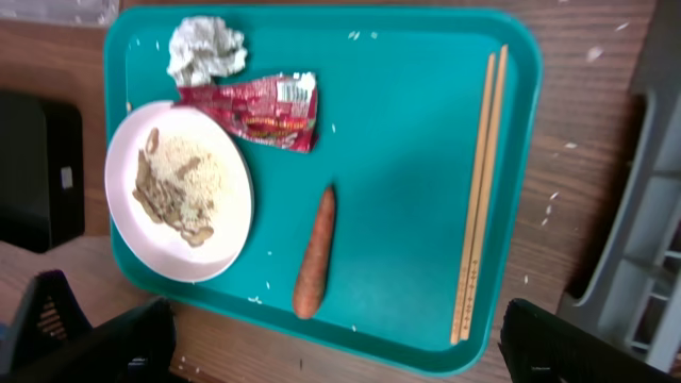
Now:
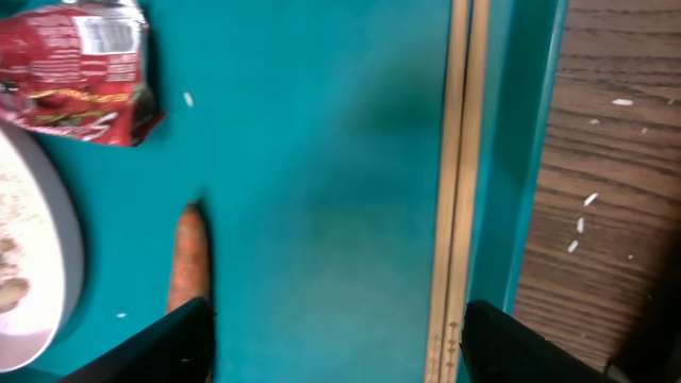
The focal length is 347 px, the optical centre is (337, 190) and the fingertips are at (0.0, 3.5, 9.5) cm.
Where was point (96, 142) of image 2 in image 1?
[289, 149]
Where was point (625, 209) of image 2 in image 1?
[572, 202]
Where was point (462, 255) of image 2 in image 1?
[482, 223]
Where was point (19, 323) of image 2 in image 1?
[203, 255]
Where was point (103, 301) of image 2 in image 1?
[260, 243]
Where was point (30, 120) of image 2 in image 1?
[249, 135]
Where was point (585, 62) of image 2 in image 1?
[551, 125]
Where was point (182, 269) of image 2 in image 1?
[322, 222]
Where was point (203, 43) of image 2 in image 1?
[346, 99]
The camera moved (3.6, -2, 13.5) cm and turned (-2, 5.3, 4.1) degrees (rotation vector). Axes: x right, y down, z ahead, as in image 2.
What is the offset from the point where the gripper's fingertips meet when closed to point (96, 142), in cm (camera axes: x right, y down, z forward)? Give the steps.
Match in image 1: (289, 149)
Lens distortion: small
With the camera's turn undone = (289, 149) rotated by (2, -5.3, -4.1) degrees = (252, 141)
Disparity in x = 252 - 96 = 156 px
Pixels from centre = 252 - 337 = -85 px
Depth = (focal length × move right - pixels from centre × move ahead) / disparity = (347 × 3.6 - (-85) × 13.5) / 156 = (1249.2 - (-1147.5)) / 156 = 2396.7 / 156 = 15.4 cm
Right of the camera ≈ -10.9 cm
Down from the camera ≈ -2.2 cm
From the fingertips = (right, down, depth) - fingertips = (-10.9, -2.2, 15.4) - (0.0, 3.5, 9.5) = (-10.9, -5.7, 5.9) cm
Is that point where the fingertips would close? no
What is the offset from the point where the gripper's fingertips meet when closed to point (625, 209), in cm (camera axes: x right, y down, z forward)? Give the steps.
Match in image 1: (572, 202)
Lens distortion: small
With the camera's turn undone = (572, 202) rotated by (2, -5.3, -4.1) degrees = (528, 175)
Disparity in x = 528 - 625 = -97 px
Pixels from centre = 528 - 337 = 191 px
Depth = (focal length × move right - pixels from centre × move ahead) / disparity = (347 × 3.6 - 191 × 13.5) / (-97) = (1249.2 - 2578.5) / (-97) = -1329.3 / (-97) = 13.7 cm
Right of the camera = (x - centre x) × depth / focal length = (625 - 337) × 13.7 / 347 = 11.4 cm
Down from the camera = (y - centre y) × depth / focal length = (209 - 190) × 13.7 / 347 = 0.8 cm
From the fingertips = (right, down, depth) - fingertips = (11.4, 0.8, 13.7) - (0.0, 3.5, 9.5) = (11.4, -2.7, 4.2) cm
Is that point where the fingertips would close? no
